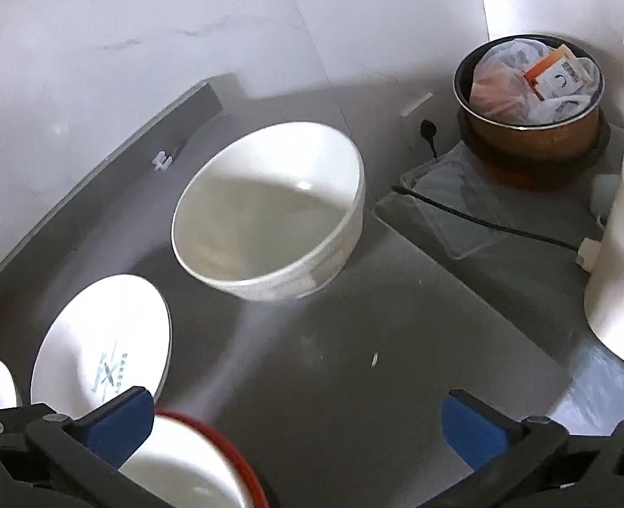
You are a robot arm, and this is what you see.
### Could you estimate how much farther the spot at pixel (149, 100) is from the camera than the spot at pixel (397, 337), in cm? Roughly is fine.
20 centimeters.

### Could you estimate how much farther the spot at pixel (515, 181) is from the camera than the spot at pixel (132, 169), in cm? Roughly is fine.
8 centimeters.

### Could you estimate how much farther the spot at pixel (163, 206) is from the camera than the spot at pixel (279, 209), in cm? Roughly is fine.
8 centimeters.

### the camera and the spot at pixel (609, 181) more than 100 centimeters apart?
No.

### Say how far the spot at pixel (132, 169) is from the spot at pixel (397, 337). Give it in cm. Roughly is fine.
39 centimeters.

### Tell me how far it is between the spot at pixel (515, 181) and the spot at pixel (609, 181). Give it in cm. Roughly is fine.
14 centimeters.

